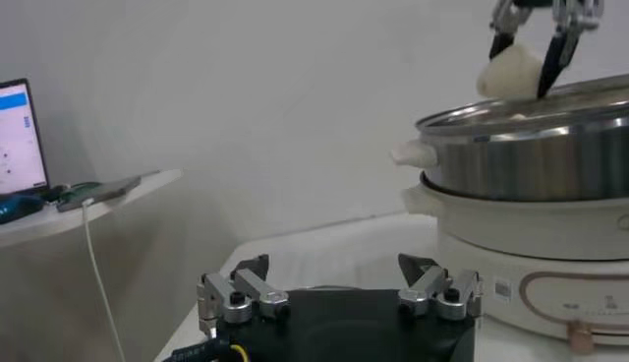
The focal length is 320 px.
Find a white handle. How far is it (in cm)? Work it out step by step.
Location: (416, 154)
Opposite edges: (390, 153), (435, 153)
Size in pixels = 435 - 390 = 45 px
Physical size ≈ 5.4 cm
Distance = focal length * physical size / size in pixels = 320 * 5.4 / 45 = 38.4 cm
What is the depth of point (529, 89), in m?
0.350
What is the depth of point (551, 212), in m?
0.270
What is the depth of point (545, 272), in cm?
28.8
